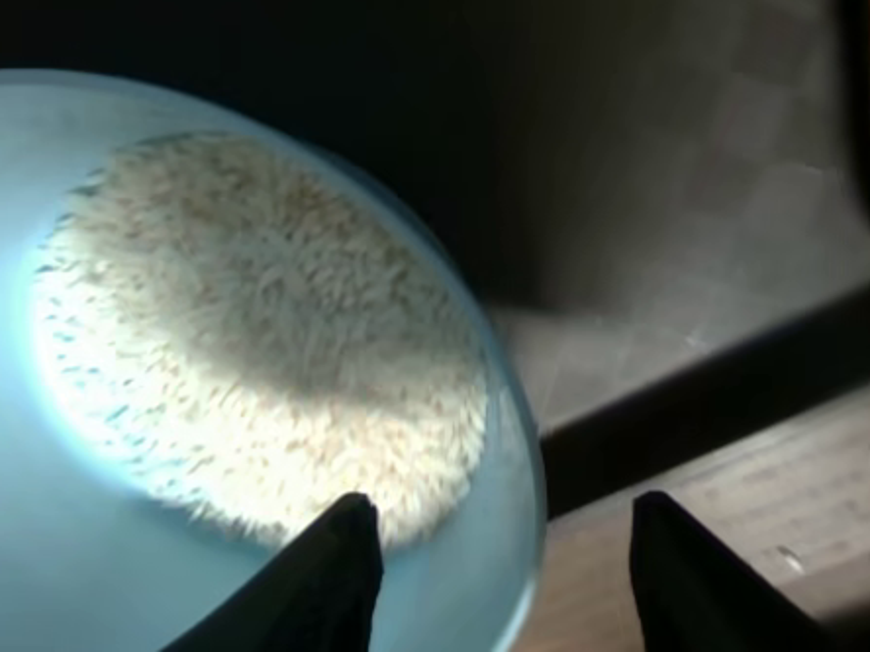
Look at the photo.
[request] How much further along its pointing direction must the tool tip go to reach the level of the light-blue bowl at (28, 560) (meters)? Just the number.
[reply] 0.013
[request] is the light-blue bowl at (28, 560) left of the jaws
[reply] Yes.
